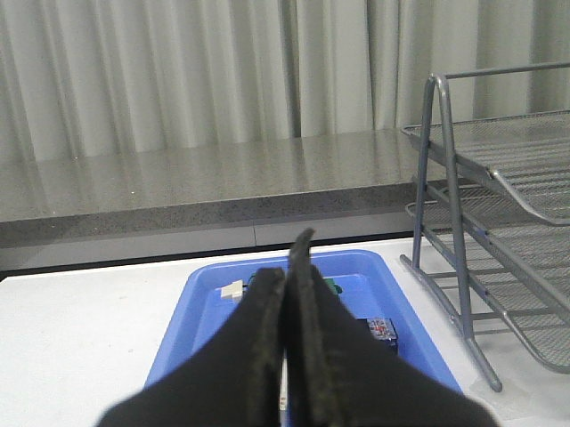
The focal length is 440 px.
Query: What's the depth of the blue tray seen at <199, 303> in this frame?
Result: Approximately 55.4 centimetres.
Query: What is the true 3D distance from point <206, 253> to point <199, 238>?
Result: Approximately 2.8 centimetres.
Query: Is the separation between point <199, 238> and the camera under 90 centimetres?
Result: Yep.
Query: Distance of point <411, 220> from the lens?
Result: Approximately 71.8 centimetres.
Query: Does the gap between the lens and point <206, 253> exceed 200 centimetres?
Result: Nope.
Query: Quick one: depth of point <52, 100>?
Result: Approximately 122.2 centimetres.
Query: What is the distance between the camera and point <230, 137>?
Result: Approximately 128.6 centimetres.
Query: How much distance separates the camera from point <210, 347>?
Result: Approximately 7.9 centimetres.
